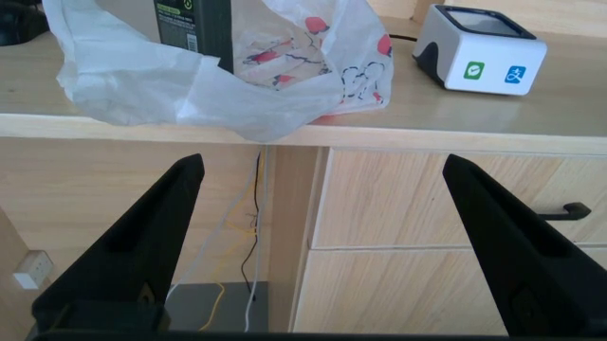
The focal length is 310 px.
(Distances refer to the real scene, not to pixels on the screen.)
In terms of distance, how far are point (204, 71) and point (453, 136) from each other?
0.21 meters

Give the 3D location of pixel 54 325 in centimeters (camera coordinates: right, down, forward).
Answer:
(-4.9, 2.9, 6.0)

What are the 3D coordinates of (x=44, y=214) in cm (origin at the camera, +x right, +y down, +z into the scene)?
(-71.3, 10.5, 84.7)

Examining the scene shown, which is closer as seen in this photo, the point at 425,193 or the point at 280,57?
the point at 425,193

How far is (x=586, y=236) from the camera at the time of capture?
0.39m

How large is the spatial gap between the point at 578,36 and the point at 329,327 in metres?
0.72

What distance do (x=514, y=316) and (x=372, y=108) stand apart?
206mm

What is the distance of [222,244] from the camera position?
37.83 inches

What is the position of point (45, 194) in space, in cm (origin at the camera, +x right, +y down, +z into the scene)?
(-67.2, 4.7, 80.4)

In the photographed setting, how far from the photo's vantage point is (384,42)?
0.30 meters

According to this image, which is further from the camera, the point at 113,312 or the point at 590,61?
the point at 590,61

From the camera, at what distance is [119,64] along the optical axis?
0.13 m

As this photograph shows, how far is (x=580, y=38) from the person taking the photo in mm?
576

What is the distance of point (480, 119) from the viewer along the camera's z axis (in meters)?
0.28

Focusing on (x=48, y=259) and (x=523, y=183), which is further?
(x=48, y=259)

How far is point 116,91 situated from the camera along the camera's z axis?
0.14m

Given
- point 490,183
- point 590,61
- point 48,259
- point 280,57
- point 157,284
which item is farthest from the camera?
point 48,259

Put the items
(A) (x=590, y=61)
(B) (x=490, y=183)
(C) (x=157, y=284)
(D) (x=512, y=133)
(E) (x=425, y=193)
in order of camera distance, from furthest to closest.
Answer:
1. (A) (x=590, y=61)
2. (E) (x=425, y=193)
3. (D) (x=512, y=133)
4. (B) (x=490, y=183)
5. (C) (x=157, y=284)

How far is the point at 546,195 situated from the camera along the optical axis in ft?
1.06

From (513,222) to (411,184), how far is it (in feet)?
0.66

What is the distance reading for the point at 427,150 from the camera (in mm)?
266

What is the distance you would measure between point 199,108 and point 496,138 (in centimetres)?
24.6

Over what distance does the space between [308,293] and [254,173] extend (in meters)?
0.46
